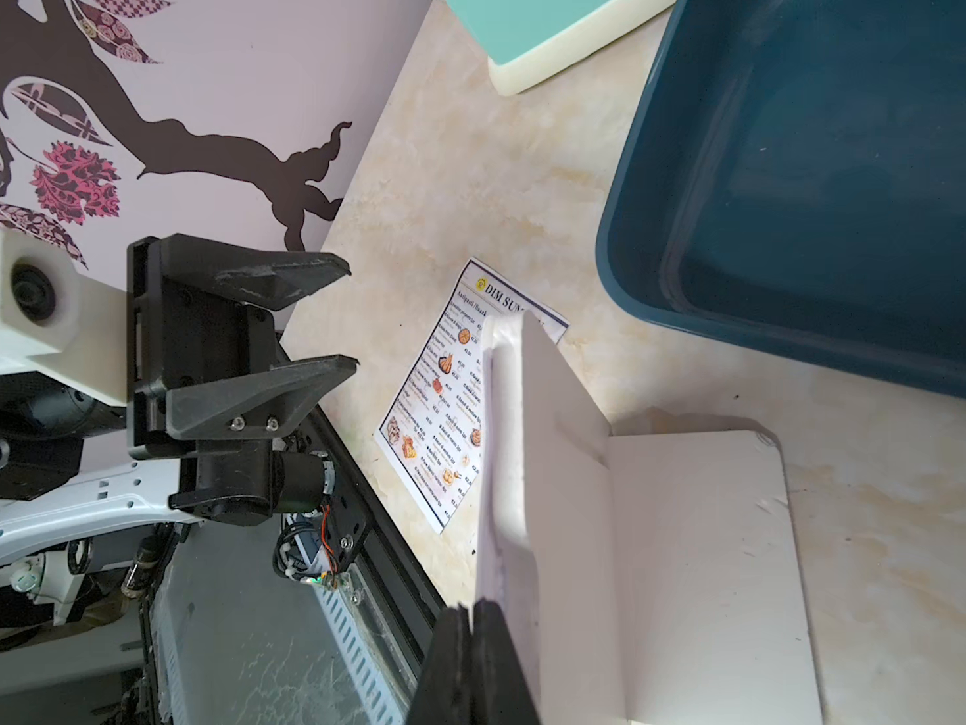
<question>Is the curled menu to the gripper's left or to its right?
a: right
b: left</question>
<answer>b</answer>
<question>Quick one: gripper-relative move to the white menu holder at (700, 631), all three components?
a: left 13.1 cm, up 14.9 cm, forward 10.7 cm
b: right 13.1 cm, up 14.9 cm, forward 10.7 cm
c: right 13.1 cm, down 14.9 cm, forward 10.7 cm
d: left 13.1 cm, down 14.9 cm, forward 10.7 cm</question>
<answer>c</answer>
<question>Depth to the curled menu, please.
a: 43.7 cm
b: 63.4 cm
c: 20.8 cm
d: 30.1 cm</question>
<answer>a</answer>
